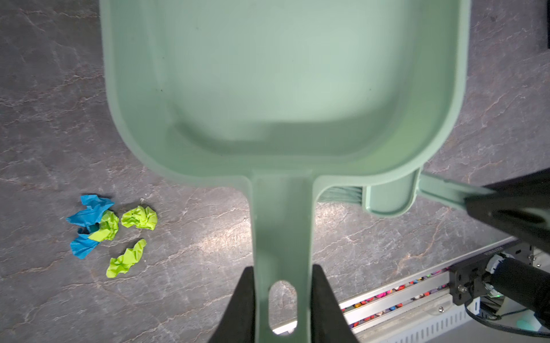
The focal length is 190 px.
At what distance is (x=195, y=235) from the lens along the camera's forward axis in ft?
0.743

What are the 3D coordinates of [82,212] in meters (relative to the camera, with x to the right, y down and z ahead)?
(-0.189, 0.039, 0.186)

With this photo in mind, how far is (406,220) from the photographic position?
299 millimetres

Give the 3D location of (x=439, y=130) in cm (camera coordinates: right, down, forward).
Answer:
(6.3, -1.4, 7.5)

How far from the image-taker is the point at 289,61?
0.097m

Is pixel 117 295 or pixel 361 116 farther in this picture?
pixel 117 295

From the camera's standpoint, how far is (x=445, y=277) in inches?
13.32

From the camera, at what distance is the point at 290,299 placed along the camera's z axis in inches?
10.49

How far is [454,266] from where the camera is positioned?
33.6 cm

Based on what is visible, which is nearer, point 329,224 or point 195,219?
point 195,219

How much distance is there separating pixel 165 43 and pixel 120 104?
3.9 centimetres

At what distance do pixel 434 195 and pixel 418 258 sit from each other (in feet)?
0.647

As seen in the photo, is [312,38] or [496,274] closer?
[312,38]

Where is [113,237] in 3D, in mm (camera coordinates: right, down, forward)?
(-173, 68, 202)

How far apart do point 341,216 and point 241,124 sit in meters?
0.215

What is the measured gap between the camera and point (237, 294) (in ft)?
0.239

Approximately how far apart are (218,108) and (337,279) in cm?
28.0

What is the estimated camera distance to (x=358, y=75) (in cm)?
9.7

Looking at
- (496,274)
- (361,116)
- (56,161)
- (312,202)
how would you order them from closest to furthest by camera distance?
(312,202)
(361,116)
(56,161)
(496,274)

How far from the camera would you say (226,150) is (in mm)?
106

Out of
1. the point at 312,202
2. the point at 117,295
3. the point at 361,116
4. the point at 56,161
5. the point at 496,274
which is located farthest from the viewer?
the point at 496,274

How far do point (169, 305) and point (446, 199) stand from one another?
0.310 m

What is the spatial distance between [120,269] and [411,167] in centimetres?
27.1
